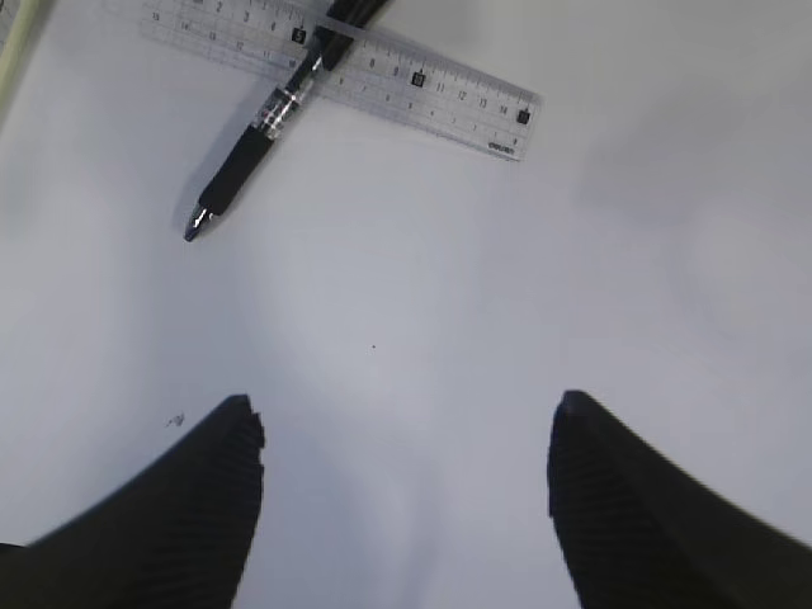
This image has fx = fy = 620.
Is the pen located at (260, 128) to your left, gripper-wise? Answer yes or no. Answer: yes
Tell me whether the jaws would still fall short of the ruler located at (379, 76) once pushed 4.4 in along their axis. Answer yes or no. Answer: yes
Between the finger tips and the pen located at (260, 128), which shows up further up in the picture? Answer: the pen located at (260, 128)
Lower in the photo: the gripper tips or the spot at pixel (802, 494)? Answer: the spot at pixel (802, 494)
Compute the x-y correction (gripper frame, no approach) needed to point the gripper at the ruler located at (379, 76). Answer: 0.2 in left, then 1.7 in up
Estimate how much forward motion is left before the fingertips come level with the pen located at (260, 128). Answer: about 6.0 in
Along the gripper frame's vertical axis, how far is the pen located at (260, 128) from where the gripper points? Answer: 1.0 in up
